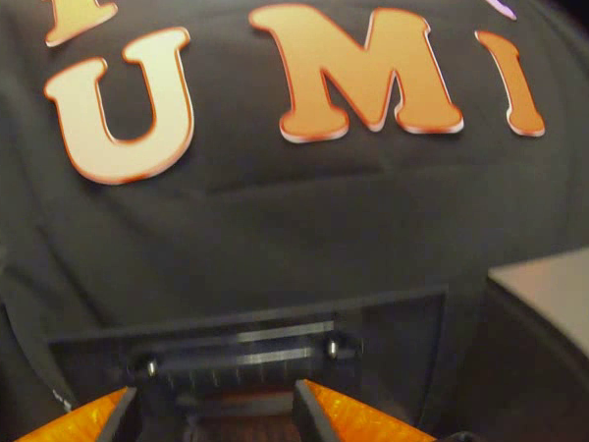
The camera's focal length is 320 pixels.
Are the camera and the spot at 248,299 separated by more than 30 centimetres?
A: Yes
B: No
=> A
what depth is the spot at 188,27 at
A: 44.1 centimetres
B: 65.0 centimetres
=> A
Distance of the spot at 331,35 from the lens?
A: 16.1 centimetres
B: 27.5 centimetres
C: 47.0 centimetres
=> C
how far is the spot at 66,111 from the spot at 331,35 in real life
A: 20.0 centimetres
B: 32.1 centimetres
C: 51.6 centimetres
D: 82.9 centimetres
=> C
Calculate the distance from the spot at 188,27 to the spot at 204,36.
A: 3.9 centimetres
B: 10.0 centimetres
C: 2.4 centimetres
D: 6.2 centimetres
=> A
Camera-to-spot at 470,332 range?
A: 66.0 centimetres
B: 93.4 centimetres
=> A
